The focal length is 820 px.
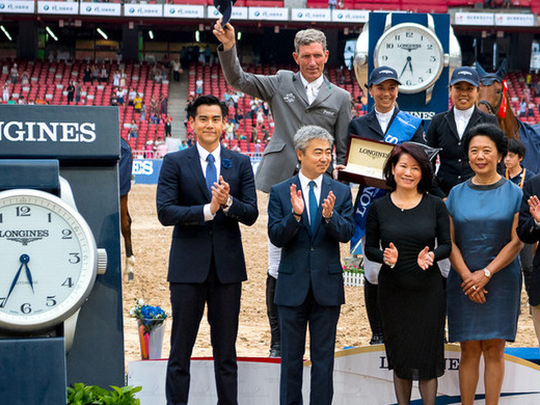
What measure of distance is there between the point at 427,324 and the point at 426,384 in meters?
0.30

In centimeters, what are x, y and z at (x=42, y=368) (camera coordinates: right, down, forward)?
(-82, 60, 303)

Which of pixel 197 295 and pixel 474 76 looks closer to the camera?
pixel 197 295

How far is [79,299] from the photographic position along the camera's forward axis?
3057mm

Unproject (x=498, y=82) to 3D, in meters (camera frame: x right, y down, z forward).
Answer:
(1.79, -0.94, 6.38)

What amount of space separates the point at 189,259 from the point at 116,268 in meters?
0.88

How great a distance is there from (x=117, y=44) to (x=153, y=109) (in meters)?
8.11

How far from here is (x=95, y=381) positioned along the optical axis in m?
3.26

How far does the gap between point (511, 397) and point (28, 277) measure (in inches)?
104

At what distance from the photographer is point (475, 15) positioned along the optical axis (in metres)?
34.3

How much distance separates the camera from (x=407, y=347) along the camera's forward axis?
411 cm

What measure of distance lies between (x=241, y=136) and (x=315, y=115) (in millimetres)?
24142

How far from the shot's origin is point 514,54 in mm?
37580

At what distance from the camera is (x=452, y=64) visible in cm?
619

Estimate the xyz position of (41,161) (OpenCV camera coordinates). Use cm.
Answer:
(-87, -16, 320)

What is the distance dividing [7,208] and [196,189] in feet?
4.29

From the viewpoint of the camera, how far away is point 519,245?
4.16 m

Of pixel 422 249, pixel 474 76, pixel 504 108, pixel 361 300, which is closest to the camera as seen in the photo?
pixel 422 249

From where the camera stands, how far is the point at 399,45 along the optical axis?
613cm

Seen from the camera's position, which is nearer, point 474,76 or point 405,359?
point 405,359

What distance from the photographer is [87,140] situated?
10.8 ft

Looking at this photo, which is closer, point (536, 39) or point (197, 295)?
point (197, 295)

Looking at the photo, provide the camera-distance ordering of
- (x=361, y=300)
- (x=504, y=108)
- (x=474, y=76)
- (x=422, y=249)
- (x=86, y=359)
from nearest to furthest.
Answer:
1. (x=86, y=359)
2. (x=422, y=249)
3. (x=474, y=76)
4. (x=504, y=108)
5. (x=361, y=300)
